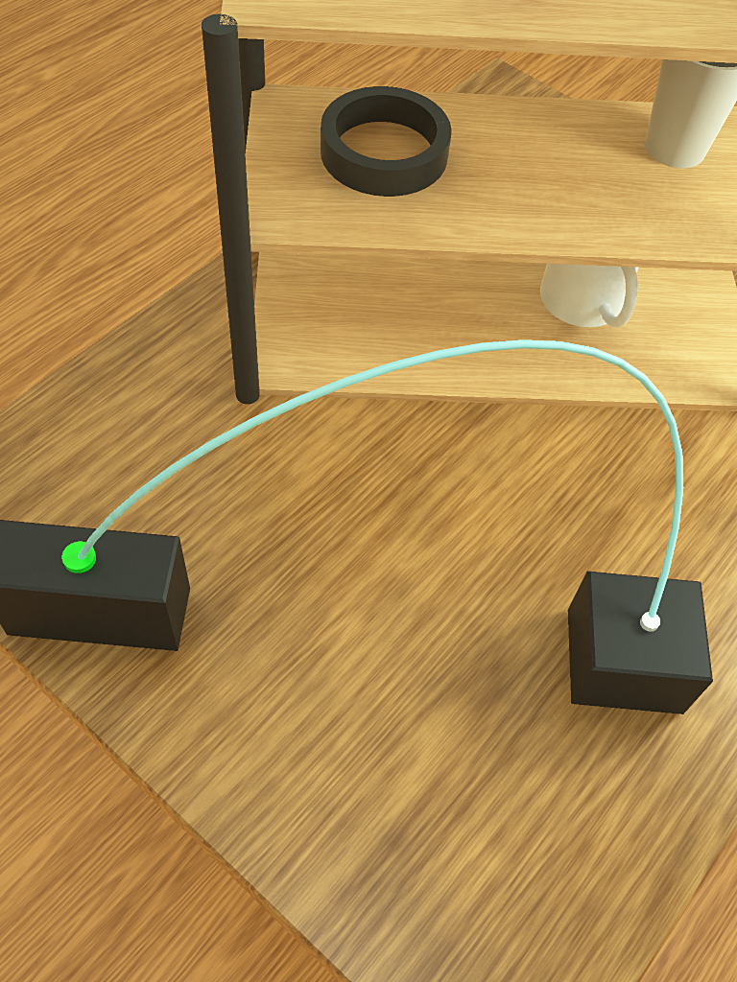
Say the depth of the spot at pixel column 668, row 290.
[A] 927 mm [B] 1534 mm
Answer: A
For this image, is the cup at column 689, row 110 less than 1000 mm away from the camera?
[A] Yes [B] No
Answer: A
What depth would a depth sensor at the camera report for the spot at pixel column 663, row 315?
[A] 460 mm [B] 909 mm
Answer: B
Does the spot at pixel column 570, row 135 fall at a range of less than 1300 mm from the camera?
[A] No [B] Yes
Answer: B
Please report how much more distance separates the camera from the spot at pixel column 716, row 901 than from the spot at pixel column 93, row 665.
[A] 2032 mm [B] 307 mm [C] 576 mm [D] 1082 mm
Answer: C
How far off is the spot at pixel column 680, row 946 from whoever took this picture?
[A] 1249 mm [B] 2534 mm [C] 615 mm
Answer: A
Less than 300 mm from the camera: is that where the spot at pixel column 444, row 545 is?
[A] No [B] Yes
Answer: A
